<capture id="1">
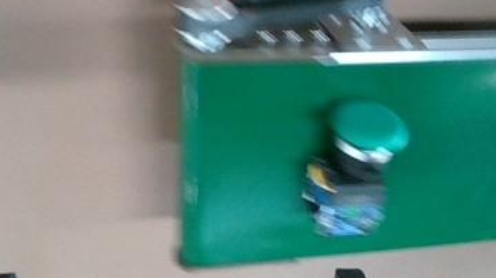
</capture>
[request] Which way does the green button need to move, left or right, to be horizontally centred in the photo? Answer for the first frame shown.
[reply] left
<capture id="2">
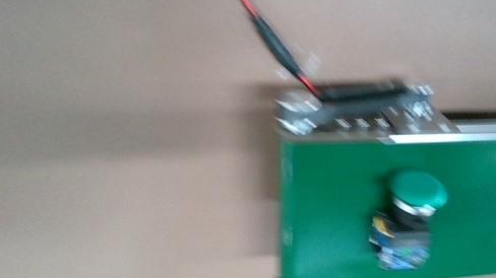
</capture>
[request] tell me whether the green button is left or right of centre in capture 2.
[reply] right
